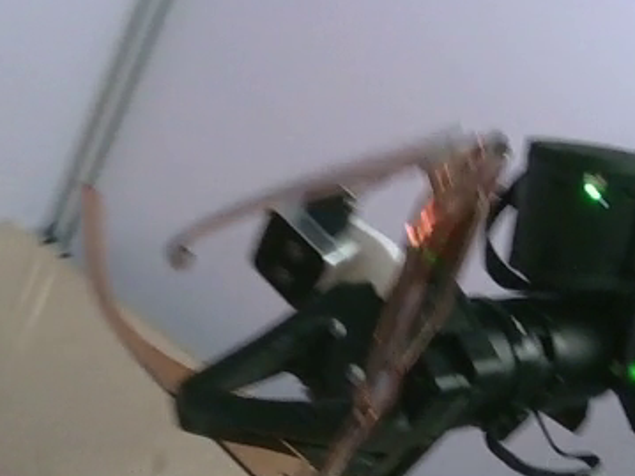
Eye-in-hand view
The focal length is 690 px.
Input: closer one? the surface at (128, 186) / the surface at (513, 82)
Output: surface at (513, 82)
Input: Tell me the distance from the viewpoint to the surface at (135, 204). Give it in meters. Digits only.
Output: 0.85
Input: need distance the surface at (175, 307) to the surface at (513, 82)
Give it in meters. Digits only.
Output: 0.46
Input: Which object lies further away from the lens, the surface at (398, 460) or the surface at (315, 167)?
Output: surface at (315, 167)
